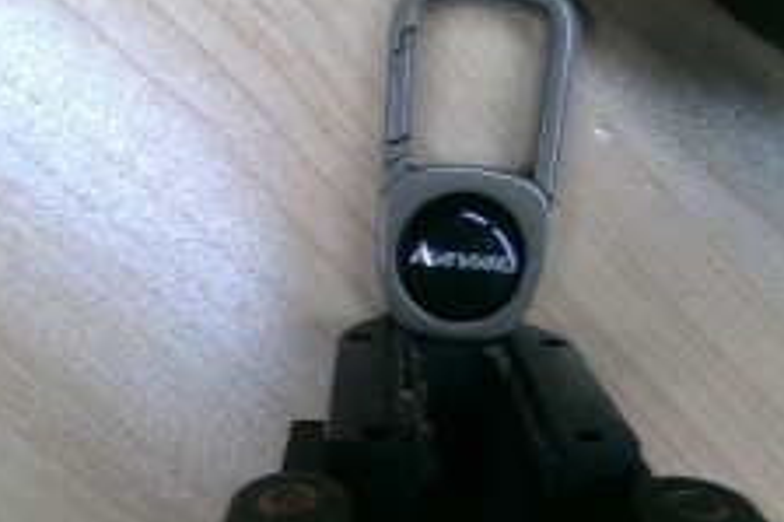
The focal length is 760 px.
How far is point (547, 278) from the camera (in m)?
0.10
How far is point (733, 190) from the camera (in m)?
0.10
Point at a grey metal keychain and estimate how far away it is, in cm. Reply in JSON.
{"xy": [463, 215], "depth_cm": 8.0}
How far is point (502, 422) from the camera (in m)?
0.08
